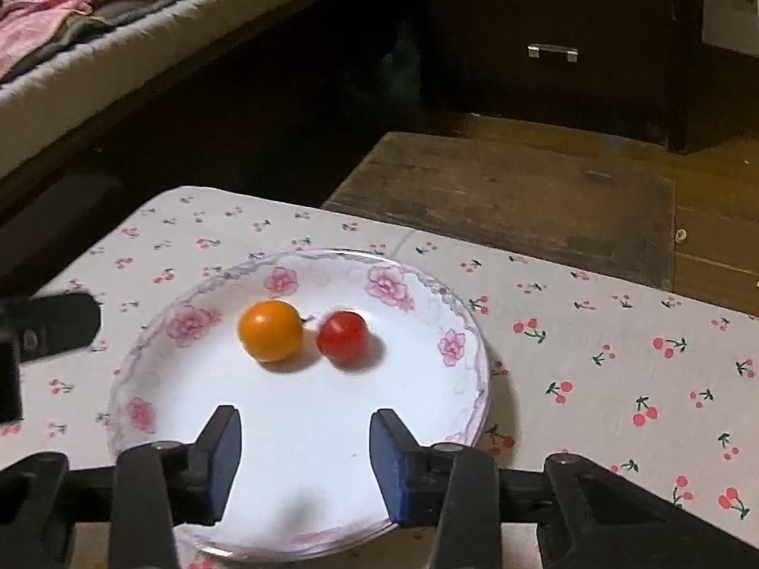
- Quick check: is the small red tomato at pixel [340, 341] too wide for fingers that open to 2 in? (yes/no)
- No
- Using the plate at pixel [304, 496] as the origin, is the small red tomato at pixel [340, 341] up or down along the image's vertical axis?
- Up
